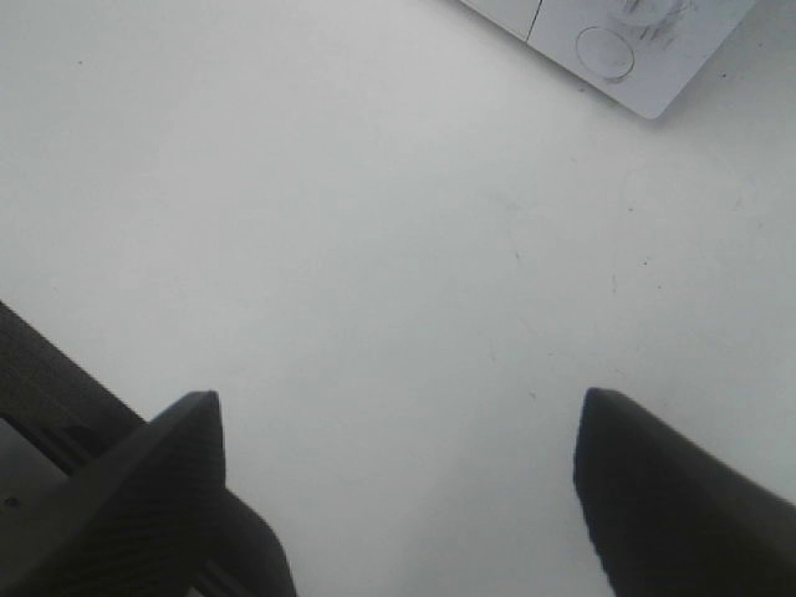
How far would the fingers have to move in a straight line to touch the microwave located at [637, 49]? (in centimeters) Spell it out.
thirty centimetres
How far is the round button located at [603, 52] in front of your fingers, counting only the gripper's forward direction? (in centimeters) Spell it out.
twenty-eight centimetres
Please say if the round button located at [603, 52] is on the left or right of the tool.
right
